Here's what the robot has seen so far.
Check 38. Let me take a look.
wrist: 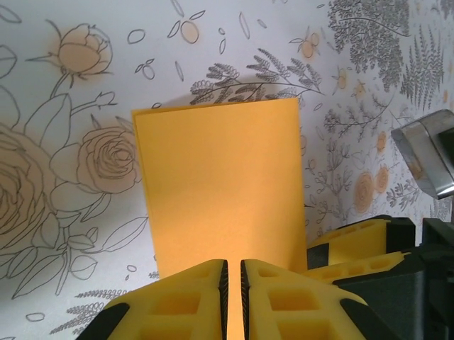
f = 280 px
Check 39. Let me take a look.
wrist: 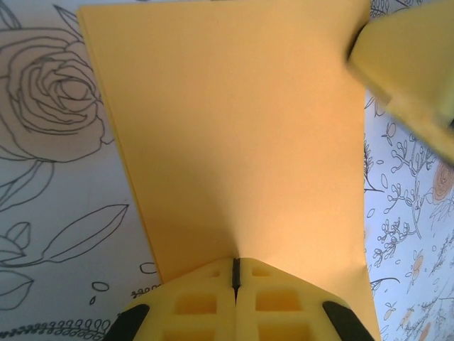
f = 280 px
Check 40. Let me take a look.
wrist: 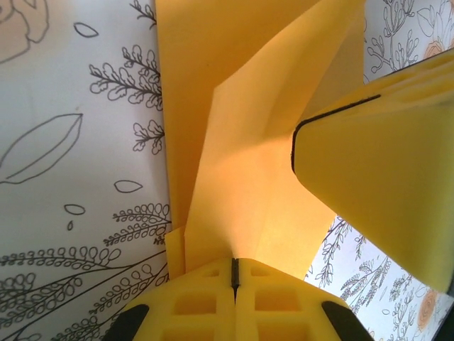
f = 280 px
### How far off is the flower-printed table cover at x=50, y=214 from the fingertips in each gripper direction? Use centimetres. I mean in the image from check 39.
For the jaws to reach the flower-printed table cover at x=50, y=214, they need to travel 4.1 cm left, 3.8 cm up and 2.0 cm back.

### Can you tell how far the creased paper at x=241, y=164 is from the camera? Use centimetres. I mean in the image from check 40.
From the lens, the creased paper at x=241, y=164 is about 9.1 cm away.

